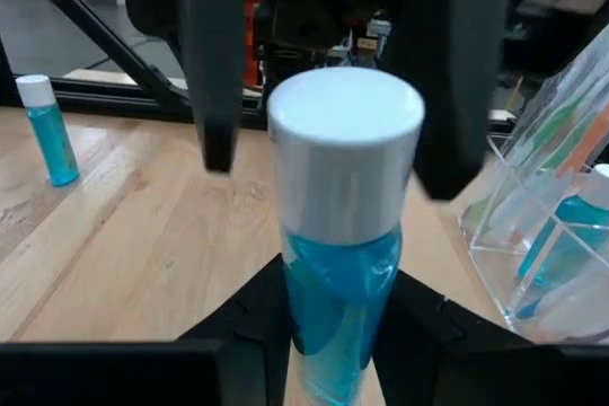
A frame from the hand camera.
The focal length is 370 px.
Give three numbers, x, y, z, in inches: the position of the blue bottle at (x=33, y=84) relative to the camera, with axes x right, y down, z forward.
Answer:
(-7.8, -3.7, 11.0)
